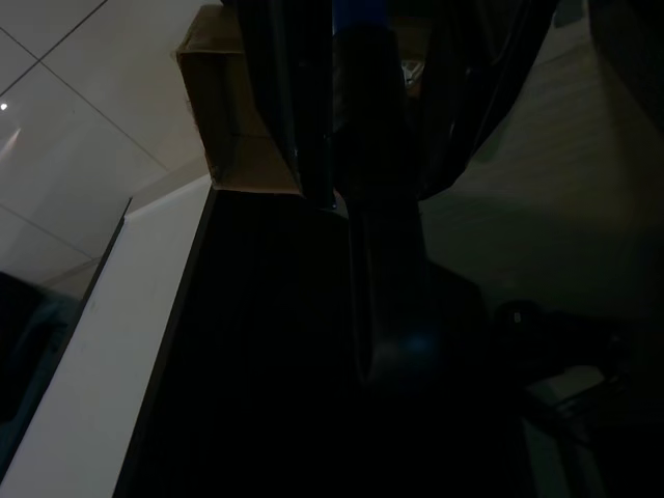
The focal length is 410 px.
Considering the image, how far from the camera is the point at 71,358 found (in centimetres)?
78.6

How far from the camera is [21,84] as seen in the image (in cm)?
81.3

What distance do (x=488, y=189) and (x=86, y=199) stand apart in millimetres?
1001

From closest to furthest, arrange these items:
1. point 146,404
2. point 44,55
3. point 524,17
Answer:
point 524,17 → point 146,404 → point 44,55

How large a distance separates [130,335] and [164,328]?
0.088 meters

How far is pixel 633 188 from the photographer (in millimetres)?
979

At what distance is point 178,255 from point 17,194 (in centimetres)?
58.8

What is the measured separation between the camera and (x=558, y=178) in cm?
97.5

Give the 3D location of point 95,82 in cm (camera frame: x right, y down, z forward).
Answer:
(-46.2, -34.5, 80.7)

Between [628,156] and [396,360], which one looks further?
[628,156]

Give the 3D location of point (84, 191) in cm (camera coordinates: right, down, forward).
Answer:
(-60.9, -16.4, 101.7)

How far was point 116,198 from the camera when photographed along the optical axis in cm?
103.5

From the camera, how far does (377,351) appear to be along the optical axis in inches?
2.73

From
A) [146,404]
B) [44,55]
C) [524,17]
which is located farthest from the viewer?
[44,55]

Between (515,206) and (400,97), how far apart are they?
1.057 m

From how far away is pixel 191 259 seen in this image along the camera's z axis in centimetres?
74.0

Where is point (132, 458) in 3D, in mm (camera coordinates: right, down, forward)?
(-266, 268, 551)

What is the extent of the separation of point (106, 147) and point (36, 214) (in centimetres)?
34.2

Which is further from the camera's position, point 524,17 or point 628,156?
point 628,156

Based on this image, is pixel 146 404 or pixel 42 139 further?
pixel 42 139

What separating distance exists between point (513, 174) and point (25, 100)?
42.01 inches

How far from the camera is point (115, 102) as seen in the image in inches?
32.94

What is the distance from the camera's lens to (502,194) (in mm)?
1022
